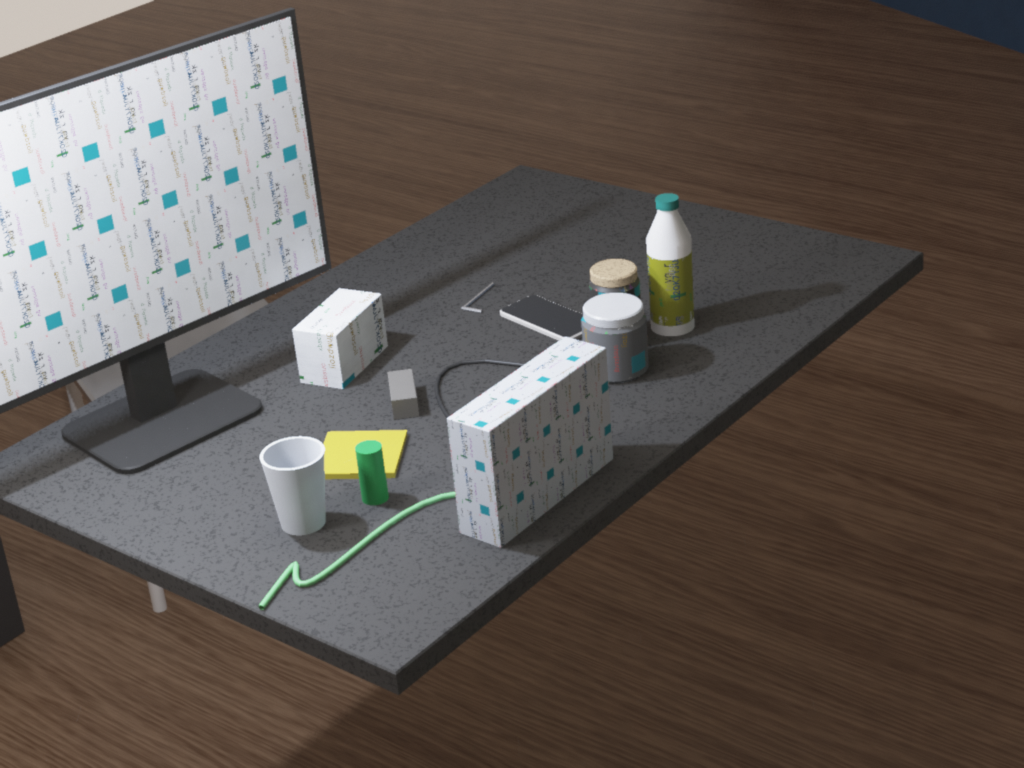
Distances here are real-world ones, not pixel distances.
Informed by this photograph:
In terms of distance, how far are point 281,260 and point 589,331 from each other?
16.57 inches

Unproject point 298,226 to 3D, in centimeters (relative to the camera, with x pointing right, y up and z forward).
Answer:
(-28.1, 20.8, 238.2)

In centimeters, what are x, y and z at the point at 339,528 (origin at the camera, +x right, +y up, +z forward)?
(-19.8, -16.6, 207.6)

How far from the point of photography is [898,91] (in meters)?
5.843

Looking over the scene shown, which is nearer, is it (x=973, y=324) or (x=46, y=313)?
(x=46, y=313)

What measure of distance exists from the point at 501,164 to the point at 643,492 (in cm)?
353.1

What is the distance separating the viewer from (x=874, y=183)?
520.2 centimetres

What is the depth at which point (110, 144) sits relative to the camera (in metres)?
2.147

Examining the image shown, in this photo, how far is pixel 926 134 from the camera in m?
5.499

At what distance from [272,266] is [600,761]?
1183 mm

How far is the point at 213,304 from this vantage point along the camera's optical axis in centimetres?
232.5

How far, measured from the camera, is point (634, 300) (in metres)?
2.318

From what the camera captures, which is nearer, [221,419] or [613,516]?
[613,516]

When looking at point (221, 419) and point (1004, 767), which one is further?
point (1004, 767)

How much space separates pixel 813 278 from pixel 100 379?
61.50 inches

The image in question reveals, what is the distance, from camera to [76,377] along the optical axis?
221.5cm

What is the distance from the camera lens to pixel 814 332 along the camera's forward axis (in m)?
2.404
